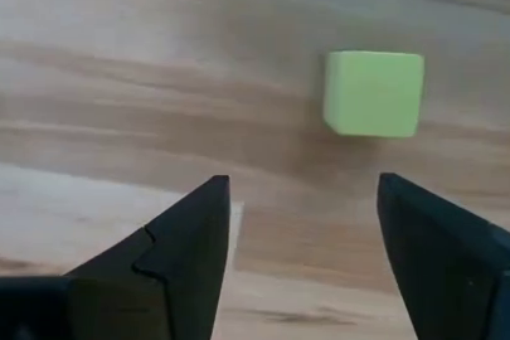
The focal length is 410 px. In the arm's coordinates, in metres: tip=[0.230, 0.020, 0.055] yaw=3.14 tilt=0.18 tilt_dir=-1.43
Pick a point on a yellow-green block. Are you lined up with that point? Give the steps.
Yellow-green block: at (375, 79)
Going straight down, the gripper lands at: (298, 134)
Gap right in the picture ~ 0.026 m
Gap up in the picture ~ 0.026 m
Picture right, in the arm's axes = (cos(yaw), sin(yaw)) = (cos(3.14), sin(3.14)) = (-1.000, 0.002)
Picture up, in the arm's axes = (-sin(yaw), cos(yaw)) = (-0.002, -1.000)
Move = gap right * picture right + gap up * picture up = 0.026 * (-1.000, 0.002) + 0.026 * (-0.002, -1.000) = (-0.026, -0.026) m
Target = tip + move = (0.230, 0.020) + (-0.026, -0.026) = (0.204, -0.006) m
Distance to move = sqrt((-0.026)**2 + (-0.026)**2) = 0.037 m
Lined up (within 0.02 m)? 0.037 >= 0.02, so no
